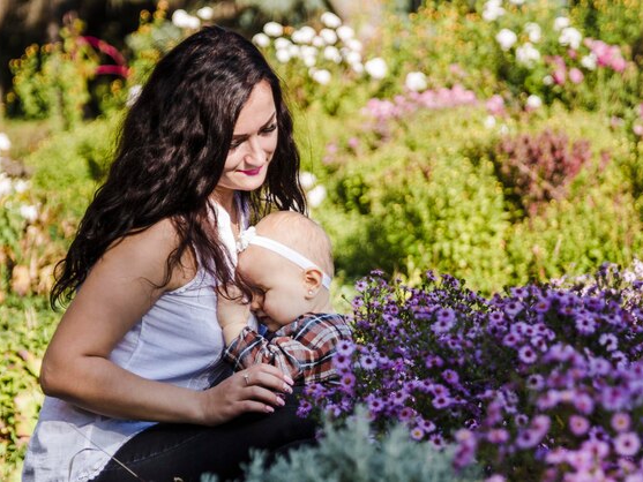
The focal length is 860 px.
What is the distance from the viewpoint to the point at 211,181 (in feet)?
7.67

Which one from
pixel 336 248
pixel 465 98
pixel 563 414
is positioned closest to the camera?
pixel 563 414

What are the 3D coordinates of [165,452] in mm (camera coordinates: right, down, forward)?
(-397, 540, 2182)

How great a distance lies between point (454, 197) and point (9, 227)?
8.36 ft

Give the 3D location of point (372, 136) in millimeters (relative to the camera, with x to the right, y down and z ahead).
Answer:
(453, -933, 7651)

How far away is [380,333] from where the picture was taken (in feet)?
7.13

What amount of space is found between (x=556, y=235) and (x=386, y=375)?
307 centimetres

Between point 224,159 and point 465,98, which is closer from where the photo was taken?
point 224,159

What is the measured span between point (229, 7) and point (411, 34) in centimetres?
500

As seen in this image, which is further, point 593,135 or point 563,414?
point 593,135

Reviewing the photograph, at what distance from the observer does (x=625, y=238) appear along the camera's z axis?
4590 millimetres

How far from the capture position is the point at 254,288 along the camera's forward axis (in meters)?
2.46

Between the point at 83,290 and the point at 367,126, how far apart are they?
5.83m

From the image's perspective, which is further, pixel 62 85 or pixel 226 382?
pixel 62 85

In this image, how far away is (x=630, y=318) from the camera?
1.86m

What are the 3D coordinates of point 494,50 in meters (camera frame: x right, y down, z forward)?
(1.86, -2.05, 9.20)

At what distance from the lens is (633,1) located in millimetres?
10111

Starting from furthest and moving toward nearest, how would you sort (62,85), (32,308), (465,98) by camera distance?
(62,85), (465,98), (32,308)

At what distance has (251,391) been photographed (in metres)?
2.10

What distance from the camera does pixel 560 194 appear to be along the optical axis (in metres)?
5.40

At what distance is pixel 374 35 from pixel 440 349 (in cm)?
890

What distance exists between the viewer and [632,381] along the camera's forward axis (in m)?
1.37

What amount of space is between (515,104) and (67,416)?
6.61 metres
